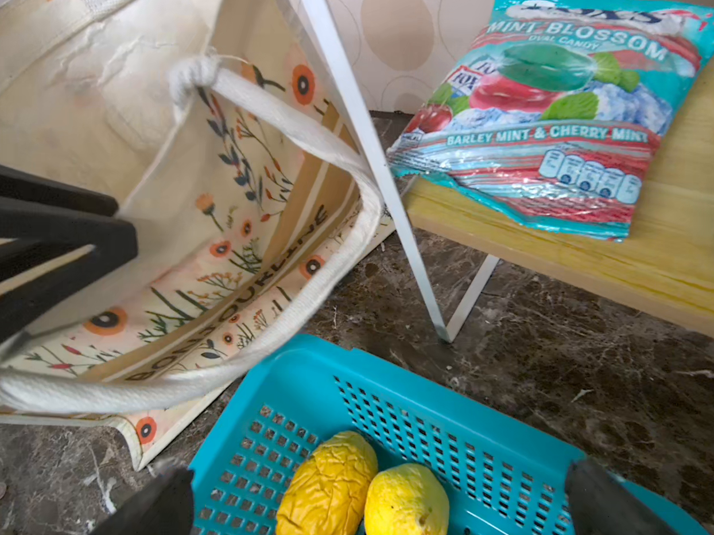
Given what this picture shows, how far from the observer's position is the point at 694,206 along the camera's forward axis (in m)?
0.160

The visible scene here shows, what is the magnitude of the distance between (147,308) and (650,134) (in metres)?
0.246

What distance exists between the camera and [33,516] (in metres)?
0.398

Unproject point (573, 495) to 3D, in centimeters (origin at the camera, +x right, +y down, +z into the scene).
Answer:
(5.1, 5.1, 8.8)

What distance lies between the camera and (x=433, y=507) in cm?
23.6

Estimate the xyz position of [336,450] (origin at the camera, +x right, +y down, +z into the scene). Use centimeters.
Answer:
(-1.4, 12.2, 27.6)

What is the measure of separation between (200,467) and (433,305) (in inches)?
7.27

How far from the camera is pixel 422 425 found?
23.1 centimetres

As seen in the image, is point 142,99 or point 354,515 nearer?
point 354,515

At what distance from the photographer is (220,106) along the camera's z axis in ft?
0.570

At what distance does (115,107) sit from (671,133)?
0.366 meters

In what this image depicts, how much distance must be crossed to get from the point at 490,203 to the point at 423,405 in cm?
11.0

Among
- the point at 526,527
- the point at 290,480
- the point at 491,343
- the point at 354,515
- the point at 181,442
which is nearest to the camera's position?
the point at 526,527

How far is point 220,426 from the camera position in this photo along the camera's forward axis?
25.3 cm

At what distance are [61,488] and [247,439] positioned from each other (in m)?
0.280

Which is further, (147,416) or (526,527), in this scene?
(147,416)

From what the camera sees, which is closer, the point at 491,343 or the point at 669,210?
the point at 669,210

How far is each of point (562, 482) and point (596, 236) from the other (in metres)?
0.111

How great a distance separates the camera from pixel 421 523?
0.224m

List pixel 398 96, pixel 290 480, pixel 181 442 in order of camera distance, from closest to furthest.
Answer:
pixel 290 480 < pixel 181 442 < pixel 398 96

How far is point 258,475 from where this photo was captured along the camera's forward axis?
27.0 centimetres

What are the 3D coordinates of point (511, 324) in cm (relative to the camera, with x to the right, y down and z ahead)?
(13.6, 4.7, 33.0)

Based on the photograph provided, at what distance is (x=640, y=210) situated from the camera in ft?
0.553
